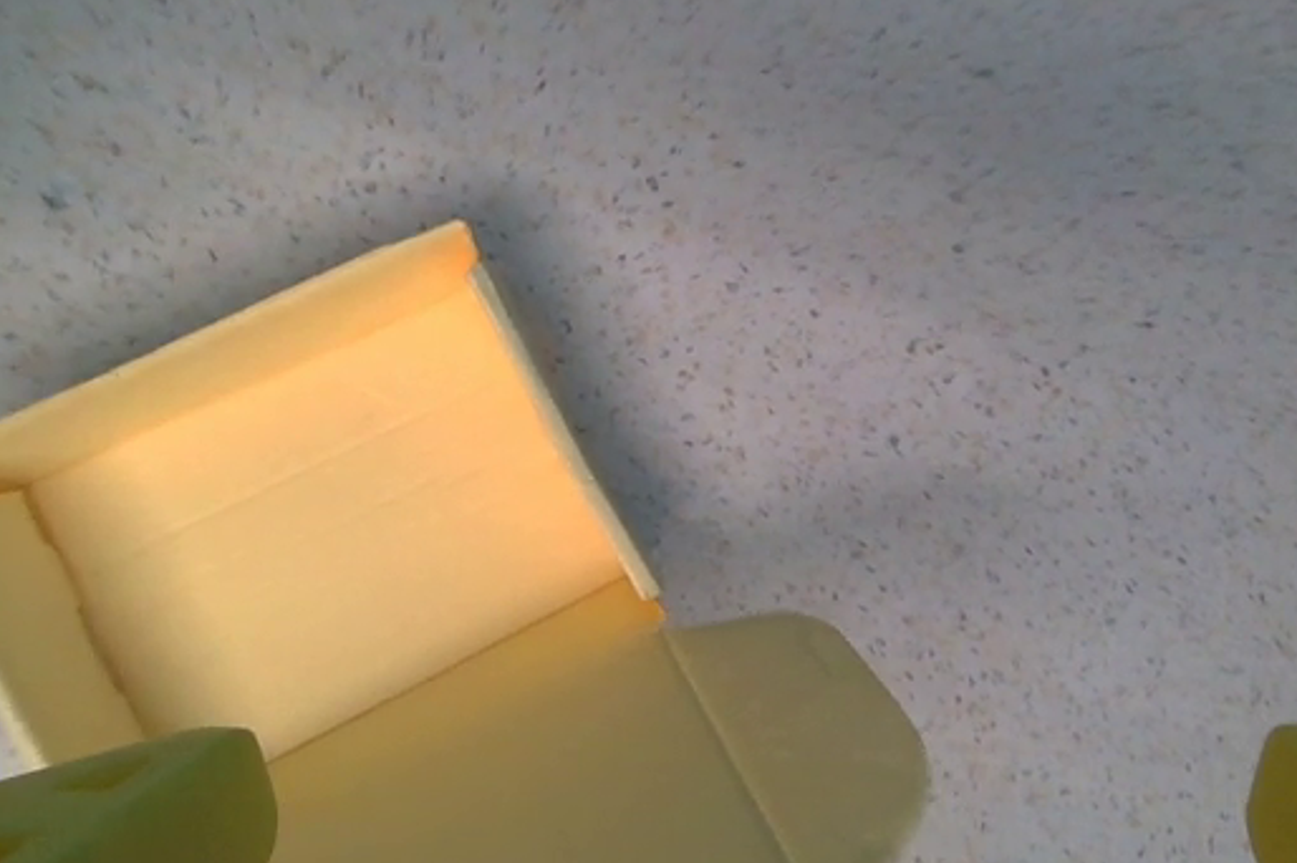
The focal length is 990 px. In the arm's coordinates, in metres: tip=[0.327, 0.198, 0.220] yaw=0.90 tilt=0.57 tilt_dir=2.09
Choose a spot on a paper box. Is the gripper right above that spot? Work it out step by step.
Paper box: at (321, 526)
Spot straight below the gripper: (595, 569)
Offset right in the image: about -0.078 m
Offset up in the image: about 0.013 m
Image right, in the arm's axes = (cos(yaw), sin(yaw)) = (cos(0.90), sin(0.90)) = (0.622, 0.783)
Image up, in the arm's axes = (-sin(yaw), cos(yaw)) = (-0.783, 0.622)
Move = offset right * image right + offset up * image up = -0.078 * (0.622, 0.783) + 0.013 * (-0.783, 0.622) = (-0.059, -0.053) m
Target = tip + move = (0.327, 0.198) + (-0.059, -0.053) = (0.268, 0.145) m
Length of the move = sqrt((-0.059)^2 + (-0.053)^2) = 0.079 m
Lined up (within 0.02 m)? 0.079 >= 0.02, so no
